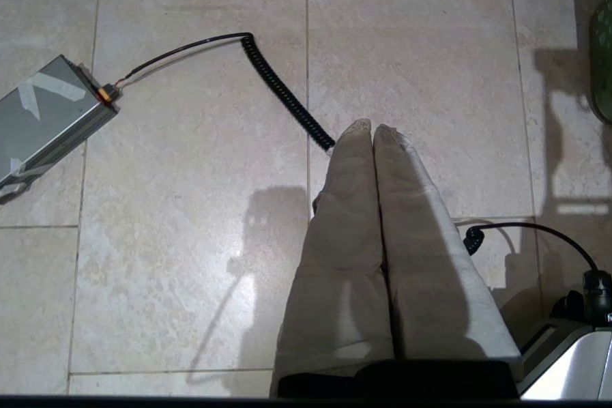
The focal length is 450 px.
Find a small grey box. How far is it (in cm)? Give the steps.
Pixel: (7, 147)
Endpoints: (3, 98), (53, 164)
Span in the image = √((53 − 3)² + (164 − 98)²) = 83 px
Actual span ≈ 11.1 cm
Distance = focal length × actual span / span in the image = 450 × 11.1 / 83 = 60.2 cm
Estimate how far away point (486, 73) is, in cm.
69.3
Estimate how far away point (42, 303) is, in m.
0.633
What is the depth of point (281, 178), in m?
0.662
